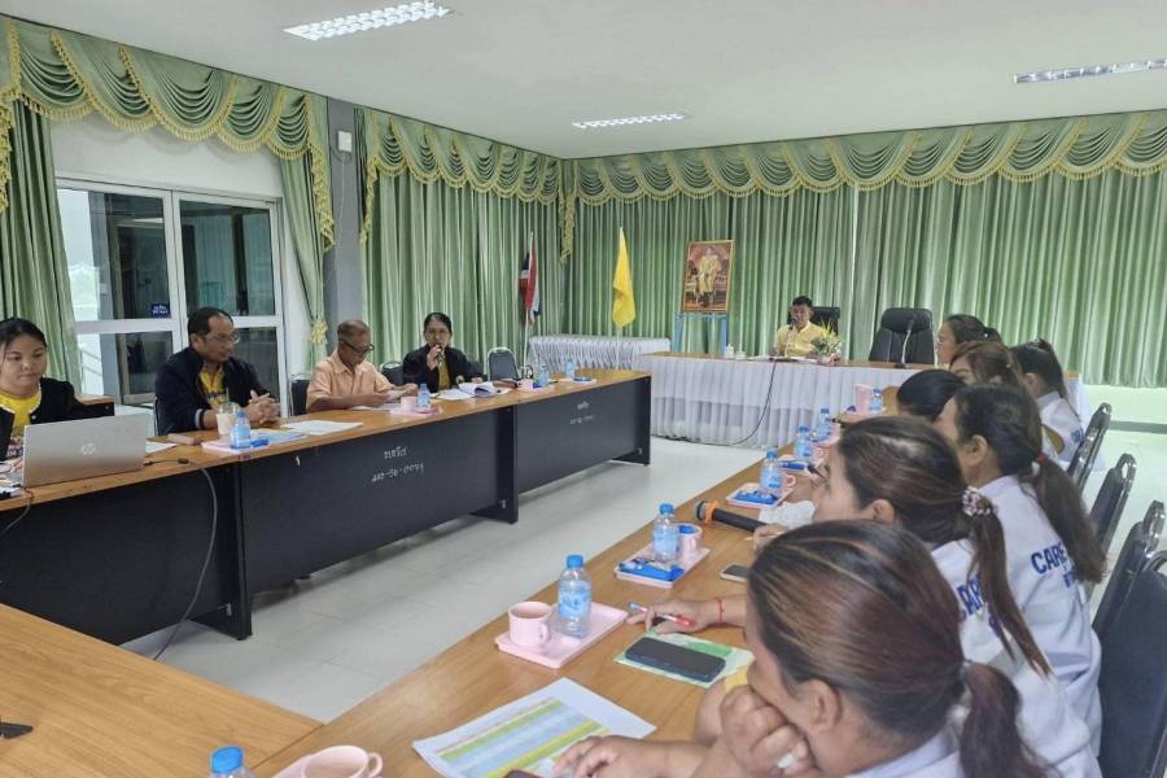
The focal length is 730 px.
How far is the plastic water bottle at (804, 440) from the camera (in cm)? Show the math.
Opposite edges: (804, 424), (803, 460)
Physical span across the view ≈ 14.2 cm
Span in the image = sqrt((804 - 803)^2 + (460 - 424)^2) = 36 px
Distance = focal length * physical span / span in the image = 730 * 14.2 / 36 = 287.9 cm
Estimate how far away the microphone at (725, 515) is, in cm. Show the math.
Opposite edges: (695, 508), (765, 524)
Physical span across the view ≈ 20.7 cm
Span in the image = sqrt((765 - 695)^2 + (524 - 508)^2) = 72 px
Distance = focal length * physical span / span in the image = 730 * 20.7 / 72 = 209.9 cm
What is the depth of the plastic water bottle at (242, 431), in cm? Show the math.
Opposite edges: (240, 408), (241, 449)
Physical span across the view ≈ 15.7 cm
Span in the image = sqrt((241 - 240)^2 + (449 - 408)^2) = 41 px
Distance = focal length * physical span / span in the image = 730 * 15.7 / 41 = 279.5 cm
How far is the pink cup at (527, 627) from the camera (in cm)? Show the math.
Opposite edges: (530, 600), (530, 648)
Physical span across the view ≈ 8.9 cm
Span in the image = 648 - 600 = 48 px
Distance = focal length * physical span / span in the image = 730 * 8.9 / 48 = 135.4 cm
